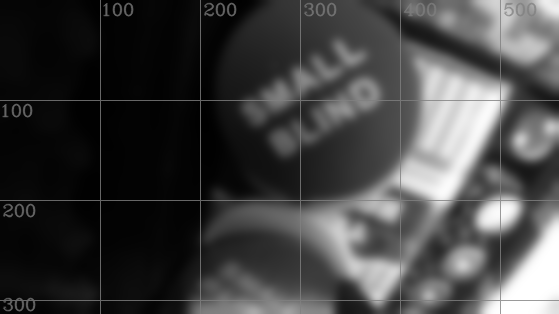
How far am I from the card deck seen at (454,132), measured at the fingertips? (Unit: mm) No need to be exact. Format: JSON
{"result_mm": 72}
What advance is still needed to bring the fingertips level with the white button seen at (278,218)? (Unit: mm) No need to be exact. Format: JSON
{"result_mm": 9}
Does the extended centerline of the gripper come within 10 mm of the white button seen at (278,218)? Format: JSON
{"result": false}
